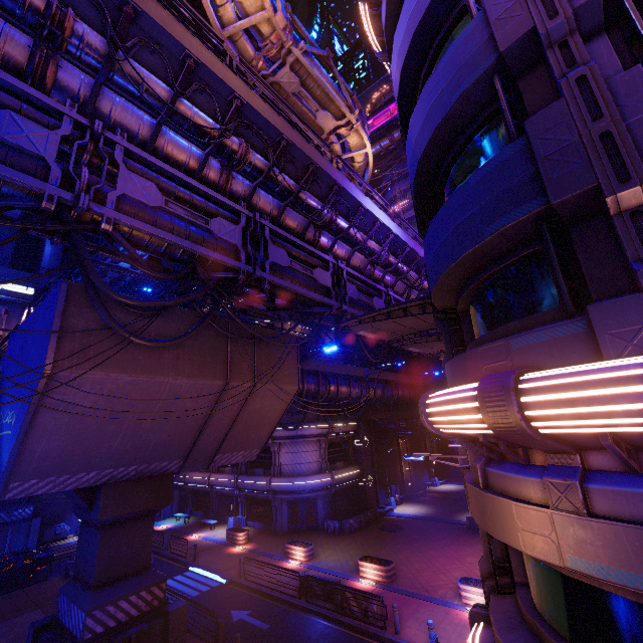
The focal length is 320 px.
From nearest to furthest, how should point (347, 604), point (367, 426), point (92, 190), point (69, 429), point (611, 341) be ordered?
point (611, 341), point (92, 190), point (69, 429), point (347, 604), point (367, 426)

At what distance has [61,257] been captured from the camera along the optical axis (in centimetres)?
4091

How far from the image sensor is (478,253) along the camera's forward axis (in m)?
5.77

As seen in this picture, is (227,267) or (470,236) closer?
(470,236)

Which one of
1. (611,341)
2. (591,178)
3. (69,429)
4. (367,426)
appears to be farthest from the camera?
(367,426)

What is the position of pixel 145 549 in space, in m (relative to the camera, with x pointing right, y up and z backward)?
(-6.97, -8.99, -12.70)

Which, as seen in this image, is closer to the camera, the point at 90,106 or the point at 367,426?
the point at 90,106

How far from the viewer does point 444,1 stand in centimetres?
711

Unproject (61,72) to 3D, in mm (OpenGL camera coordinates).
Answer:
(-6286, 6018, -7781)

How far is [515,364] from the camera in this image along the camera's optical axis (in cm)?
480

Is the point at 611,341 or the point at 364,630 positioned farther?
the point at 364,630

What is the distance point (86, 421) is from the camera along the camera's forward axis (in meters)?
10.2

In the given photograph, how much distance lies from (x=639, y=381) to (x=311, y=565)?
24.8 m

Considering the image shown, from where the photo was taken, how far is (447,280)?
6836 millimetres

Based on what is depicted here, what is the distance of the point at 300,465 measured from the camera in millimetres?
29906

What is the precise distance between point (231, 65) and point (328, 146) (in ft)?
189

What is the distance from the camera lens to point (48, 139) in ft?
23.1

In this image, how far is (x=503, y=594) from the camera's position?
655 centimetres

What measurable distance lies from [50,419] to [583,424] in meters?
12.5

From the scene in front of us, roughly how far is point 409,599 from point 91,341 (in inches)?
767

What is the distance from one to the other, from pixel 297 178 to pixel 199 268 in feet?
17.2

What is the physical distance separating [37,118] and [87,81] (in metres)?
1.81

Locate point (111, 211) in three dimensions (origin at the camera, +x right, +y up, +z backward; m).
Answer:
(-5.03, 2.63, -7.68)
